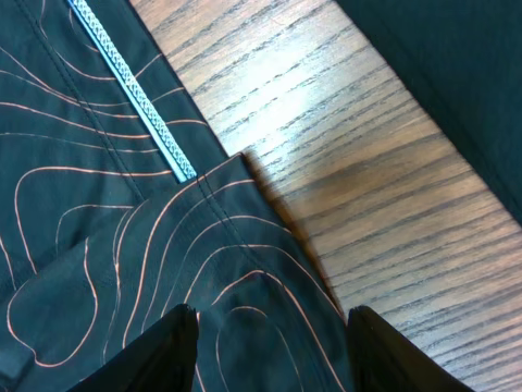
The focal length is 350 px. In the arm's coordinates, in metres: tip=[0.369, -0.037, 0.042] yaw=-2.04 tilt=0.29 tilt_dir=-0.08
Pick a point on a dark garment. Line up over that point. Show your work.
Dark garment: pixel (507, 65)
Where the gripper would land: (284, 263)
Gap right in the picture ≈ 0.076 m
Gap up in the picture ≈ 0.073 m
Picture right, in the arm's axes = (cos(yaw), sin(yaw)) = (cos(-2.04), sin(-2.04)) = (-0.452, -0.892)
Picture up, in the arm's axes = (-sin(yaw), cos(yaw)) = (0.892, -0.452)
Move = gap right · picture right + gap up · picture up = 0.076 · (-0.452, -0.892) + 0.073 · (0.892, -0.452) = (0.031, -0.101) m
Goal = tip + move = (0.369, -0.037) + (0.031, -0.101) = (0.400, -0.138) m
Length of the move = √(0.031² + (-0.101)²) = 0.106 m
Lined up already (within 0.02 m)? 0.106 ≥ 0.02, so no
